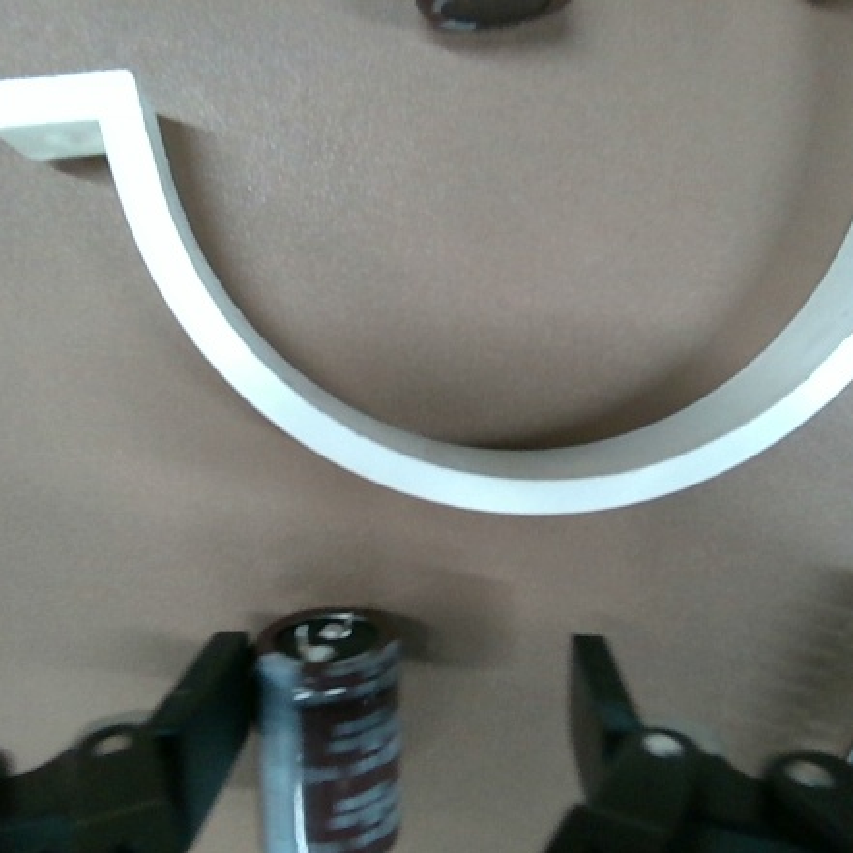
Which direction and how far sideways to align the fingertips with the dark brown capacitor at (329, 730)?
Left: 13 mm.

